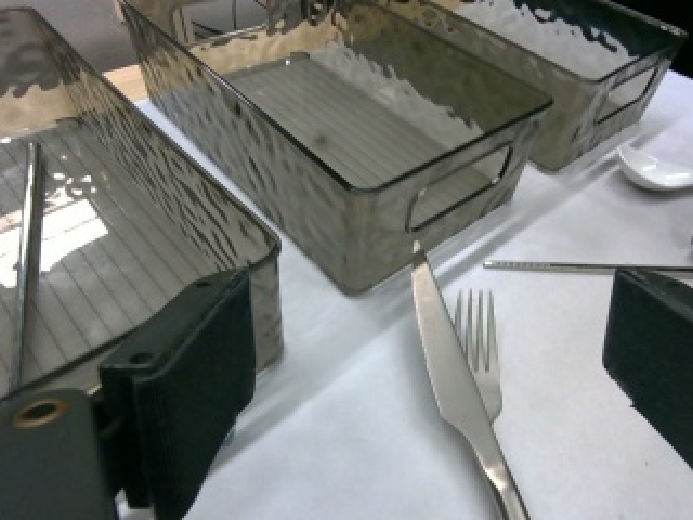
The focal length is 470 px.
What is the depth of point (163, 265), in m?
0.256
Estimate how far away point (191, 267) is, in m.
0.256
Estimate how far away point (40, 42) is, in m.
0.292
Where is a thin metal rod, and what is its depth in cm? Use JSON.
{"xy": [31, 211], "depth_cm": 26.8}
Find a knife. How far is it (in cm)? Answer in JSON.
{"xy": [460, 401], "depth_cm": 20.6}
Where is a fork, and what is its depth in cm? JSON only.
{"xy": [481, 352], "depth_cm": 24.4}
